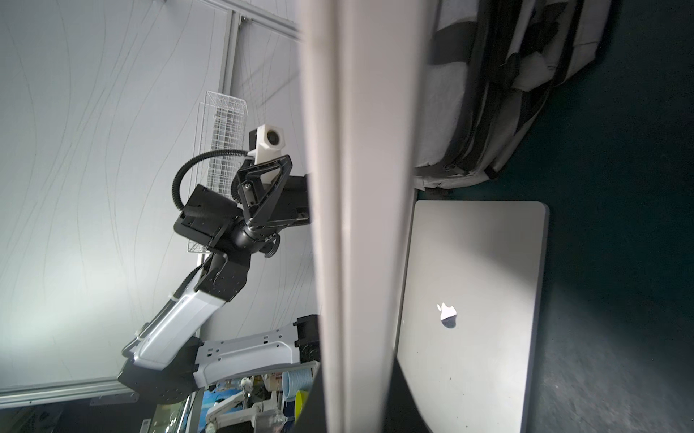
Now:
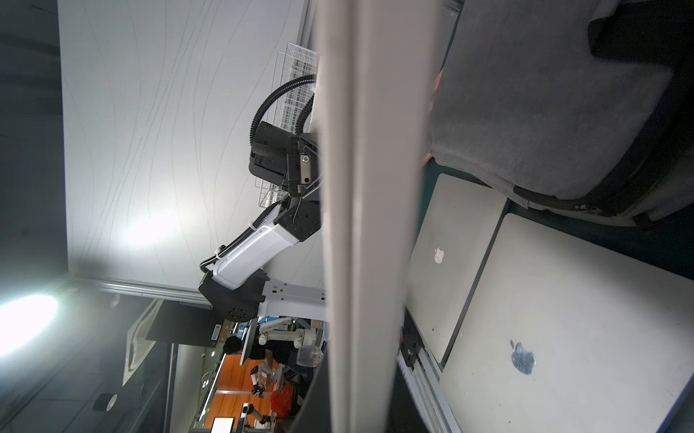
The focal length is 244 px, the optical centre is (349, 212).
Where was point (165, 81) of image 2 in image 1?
[68, 141]
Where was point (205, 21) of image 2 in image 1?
[117, 81]
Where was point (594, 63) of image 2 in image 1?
[429, 70]
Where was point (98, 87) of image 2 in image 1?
out of view
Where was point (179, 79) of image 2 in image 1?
[87, 138]
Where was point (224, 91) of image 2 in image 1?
[142, 145]
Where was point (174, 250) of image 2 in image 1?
[83, 333]
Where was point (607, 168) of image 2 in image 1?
[451, 134]
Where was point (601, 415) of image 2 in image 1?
[506, 331]
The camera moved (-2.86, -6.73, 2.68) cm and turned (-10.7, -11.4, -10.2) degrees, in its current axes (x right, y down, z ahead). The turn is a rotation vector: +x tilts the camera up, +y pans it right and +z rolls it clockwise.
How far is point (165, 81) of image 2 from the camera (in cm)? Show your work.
In image 1: (68, 141)
Lens distortion: small, but non-square pixels can throw off triangulation
Depth by eye ~ 63.4 cm
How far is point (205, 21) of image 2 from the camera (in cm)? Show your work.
In image 1: (117, 81)
Lens distortion: small, but non-square pixels can throw off triangulation
Depth by eye ~ 61.0 cm
